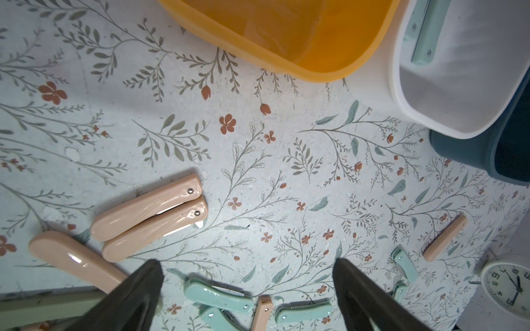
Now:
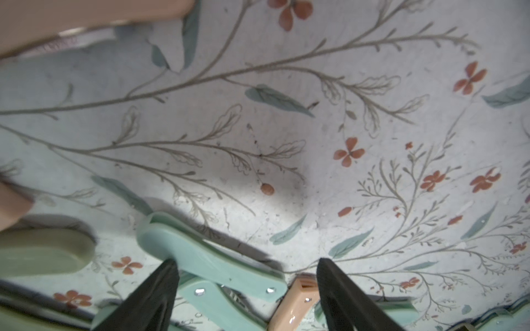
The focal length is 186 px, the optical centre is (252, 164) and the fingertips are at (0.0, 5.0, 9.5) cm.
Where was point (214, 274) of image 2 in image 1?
[218, 302]
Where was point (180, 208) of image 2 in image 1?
[201, 274]
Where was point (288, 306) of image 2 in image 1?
[257, 316]
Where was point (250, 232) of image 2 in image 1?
[232, 279]
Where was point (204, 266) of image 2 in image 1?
[213, 299]
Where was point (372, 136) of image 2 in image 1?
[273, 230]
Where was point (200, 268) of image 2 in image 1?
[211, 301]
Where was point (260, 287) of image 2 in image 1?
[240, 305]
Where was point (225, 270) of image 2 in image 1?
[223, 300]
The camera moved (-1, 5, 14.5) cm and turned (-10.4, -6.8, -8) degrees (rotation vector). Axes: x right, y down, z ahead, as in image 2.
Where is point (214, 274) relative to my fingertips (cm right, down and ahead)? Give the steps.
In image 1: (218, 302)
Lens distortion: small, but non-square pixels can throw off triangulation
Depth ≈ 10.6 cm
Right of the camera ≈ -2.1 cm
Down from the camera ≈ 5.9 cm
From the fingertips = (right, down, depth) - fingertips = (-2.1, 5.9, 10.6) - (0.0, 5.0, 9.5) = (-2.1, 0.9, 1.1) cm
Is that point where the fingertips would close? maybe
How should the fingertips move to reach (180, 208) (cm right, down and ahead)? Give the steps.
In image 1: (201, 274)
Lens distortion: small
With the camera's turn undone = (201, 274) rotated by (10.4, 6.8, 8) degrees = (216, 225)
Shift in x = 216 - 180 = 36 px
Pixels from centre = 216 - 252 = -36 px
Depth = (focal length × move right - pixels from centre × move ahead) / shift = (186 × (-1) - (-36) × 14.5) / 36 = (-186 - (-522)) / 36 = 336 / 36 = 9.3 cm
Right of the camera = (x - centre x) × depth / focal length = (180 - 252) × 9.3 / 186 = -3.6 cm
Down from the camera = (y - centre y) × depth / focal length = (208 - 164) × 9.3 / 186 = 2.2 cm
From the fingertips = (right, down, depth) - fingertips = (-3.6, 2.2, 9.3) - (0.0, 5.0, 9.5) = (-3.6, -2.8, -0.2) cm
Is that point where the fingertips would close? no
